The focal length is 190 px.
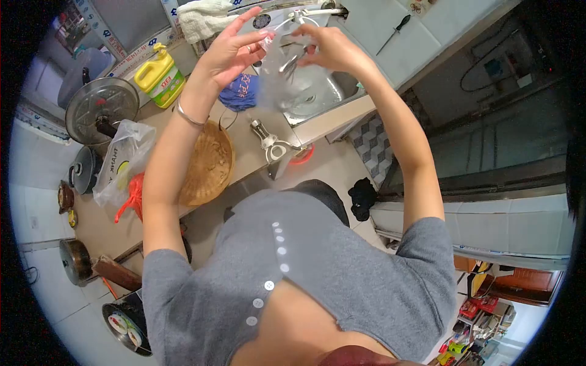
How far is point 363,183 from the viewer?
4.852 ft

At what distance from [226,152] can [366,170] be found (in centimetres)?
122.0

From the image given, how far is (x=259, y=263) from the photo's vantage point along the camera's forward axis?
19.6 centimetres

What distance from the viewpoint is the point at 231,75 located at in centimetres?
23.1

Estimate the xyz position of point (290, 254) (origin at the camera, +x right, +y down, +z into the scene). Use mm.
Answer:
(-6, 97, 215)

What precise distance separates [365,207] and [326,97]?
963mm

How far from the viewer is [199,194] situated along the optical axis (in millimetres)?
540

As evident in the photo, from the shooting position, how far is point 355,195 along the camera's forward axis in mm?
1447

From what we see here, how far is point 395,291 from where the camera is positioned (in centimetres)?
15.9

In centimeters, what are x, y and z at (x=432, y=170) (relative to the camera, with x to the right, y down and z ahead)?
(23.6, -0.9, 26.2)

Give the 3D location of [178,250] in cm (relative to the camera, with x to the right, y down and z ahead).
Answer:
(-18.0, 11.5, 23.0)

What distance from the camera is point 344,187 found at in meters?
1.44

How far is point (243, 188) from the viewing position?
1366mm

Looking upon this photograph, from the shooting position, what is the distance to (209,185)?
550 millimetres
